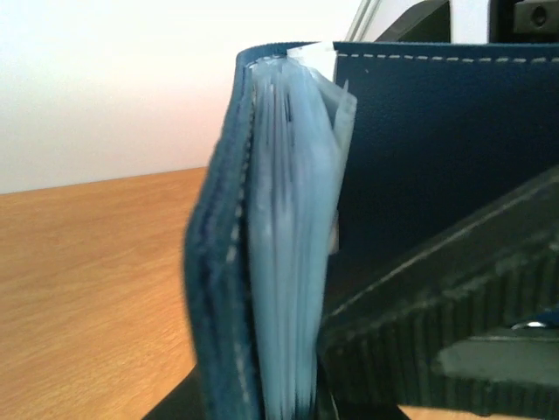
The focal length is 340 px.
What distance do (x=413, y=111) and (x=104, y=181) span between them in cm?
59.2

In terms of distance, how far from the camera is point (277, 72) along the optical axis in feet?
0.245

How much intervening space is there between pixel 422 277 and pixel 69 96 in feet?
1.781

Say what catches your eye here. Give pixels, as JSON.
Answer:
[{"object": "card holder", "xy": [288, 262]}]

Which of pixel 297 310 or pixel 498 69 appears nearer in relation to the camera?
pixel 297 310

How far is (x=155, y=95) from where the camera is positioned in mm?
552

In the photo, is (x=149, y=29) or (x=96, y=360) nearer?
(x=96, y=360)

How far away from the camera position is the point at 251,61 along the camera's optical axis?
0.076 m

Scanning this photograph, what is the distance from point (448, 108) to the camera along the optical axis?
80 millimetres

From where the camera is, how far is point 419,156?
0.276ft

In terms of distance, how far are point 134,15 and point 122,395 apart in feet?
1.521

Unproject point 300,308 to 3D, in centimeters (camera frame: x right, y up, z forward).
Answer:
(0.4, -1.6, 5.3)

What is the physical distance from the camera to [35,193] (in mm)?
500

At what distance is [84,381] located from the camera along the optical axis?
330 mm

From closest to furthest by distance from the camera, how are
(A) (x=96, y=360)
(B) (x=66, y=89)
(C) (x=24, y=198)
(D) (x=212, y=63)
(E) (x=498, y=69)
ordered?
(E) (x=498, y=69), (A) (x=96, y=360), (B) (x=66, y=89), (C) (x=24, y=198), (D) (x=212, y=63)

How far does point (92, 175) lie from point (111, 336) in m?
0.295

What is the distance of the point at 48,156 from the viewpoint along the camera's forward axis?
49.3cm

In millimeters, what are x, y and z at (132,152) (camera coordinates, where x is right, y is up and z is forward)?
(-248, 94, 586)
